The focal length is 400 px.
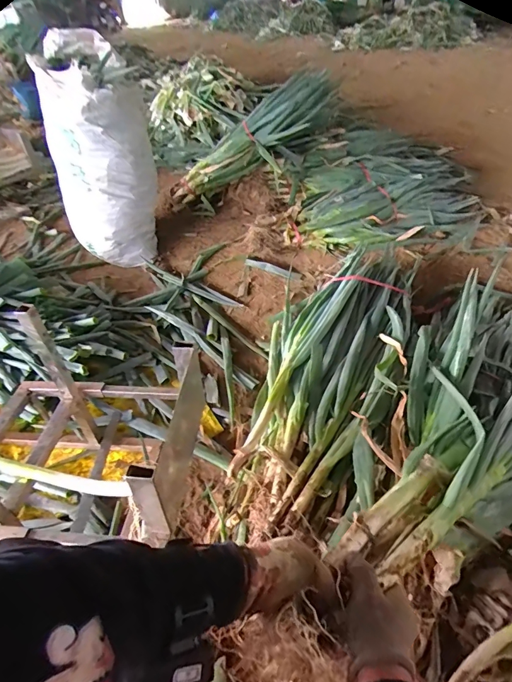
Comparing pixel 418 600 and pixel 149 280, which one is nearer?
pixel 418 600

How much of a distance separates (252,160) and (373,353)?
1.281m

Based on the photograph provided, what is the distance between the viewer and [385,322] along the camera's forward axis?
3.603 ft

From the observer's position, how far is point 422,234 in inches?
63.08

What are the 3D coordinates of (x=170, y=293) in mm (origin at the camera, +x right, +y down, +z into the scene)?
(-308, -172, 1454)

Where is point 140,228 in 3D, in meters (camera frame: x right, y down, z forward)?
(-0.460, -0.448, 1.604)

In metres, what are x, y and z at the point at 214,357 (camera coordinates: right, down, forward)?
(-0.124, 0.048, 1.207)

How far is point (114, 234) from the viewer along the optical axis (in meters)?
1.495

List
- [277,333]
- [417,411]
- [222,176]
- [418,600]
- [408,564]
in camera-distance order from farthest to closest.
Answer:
[222,176] → [277,333] → [417,411] → [418,600] → [408,564]

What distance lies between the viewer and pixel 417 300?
50.08 inches

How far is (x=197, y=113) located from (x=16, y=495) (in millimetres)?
2412

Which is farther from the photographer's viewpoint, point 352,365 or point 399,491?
point 352,365

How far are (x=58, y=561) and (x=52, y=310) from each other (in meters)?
1.135

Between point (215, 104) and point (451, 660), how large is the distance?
110.83 inches

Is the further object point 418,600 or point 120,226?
point 120,226

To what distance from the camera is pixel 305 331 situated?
3.587 feet

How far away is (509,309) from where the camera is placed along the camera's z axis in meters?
1.192

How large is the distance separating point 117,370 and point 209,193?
3.737ft

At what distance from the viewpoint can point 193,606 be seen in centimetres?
33.8

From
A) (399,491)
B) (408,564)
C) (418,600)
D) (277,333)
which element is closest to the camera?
(408,564)

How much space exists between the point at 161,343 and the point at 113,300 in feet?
1.042

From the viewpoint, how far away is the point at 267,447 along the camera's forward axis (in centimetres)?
91.6

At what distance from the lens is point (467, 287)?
96.5 centimetres
